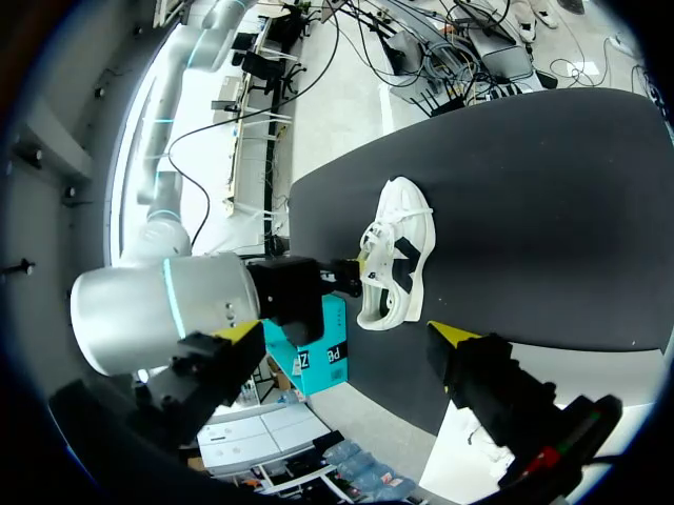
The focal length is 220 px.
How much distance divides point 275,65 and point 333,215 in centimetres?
317.1

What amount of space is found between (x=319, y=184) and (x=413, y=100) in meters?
0.784

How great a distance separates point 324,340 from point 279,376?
2973 mm

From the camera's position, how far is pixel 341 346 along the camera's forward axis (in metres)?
0.607

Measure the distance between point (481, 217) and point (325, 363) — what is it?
54.3 cm

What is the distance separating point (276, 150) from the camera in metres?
3.215

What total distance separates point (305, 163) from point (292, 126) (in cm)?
85.2

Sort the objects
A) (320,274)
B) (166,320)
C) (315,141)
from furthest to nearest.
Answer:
(315,141)
(320,274)
(166,320)

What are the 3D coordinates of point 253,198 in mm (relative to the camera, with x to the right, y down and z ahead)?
(-1409, -778, 3267)

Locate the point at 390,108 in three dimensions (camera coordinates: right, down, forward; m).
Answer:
(0.349, -1.007, 1.361)

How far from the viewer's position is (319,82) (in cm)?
213.6

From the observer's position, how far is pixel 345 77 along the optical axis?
174.0cm

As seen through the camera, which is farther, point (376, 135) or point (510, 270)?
point (376, 135)

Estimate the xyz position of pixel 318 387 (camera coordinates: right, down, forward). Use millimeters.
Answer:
(-70, 417, 561)

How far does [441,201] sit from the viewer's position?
364 millimetres

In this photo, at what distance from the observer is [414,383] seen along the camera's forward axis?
1.372 ft

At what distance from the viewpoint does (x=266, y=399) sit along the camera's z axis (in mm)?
2814

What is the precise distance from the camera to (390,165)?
457 millimetres

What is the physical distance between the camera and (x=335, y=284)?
0.834 feet

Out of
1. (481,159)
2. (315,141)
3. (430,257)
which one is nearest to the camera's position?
(481,159)

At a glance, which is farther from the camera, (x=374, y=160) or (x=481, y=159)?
(x=374, y=160)

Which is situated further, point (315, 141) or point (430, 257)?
point (315, 141)

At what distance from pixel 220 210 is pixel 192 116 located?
5.640 feet
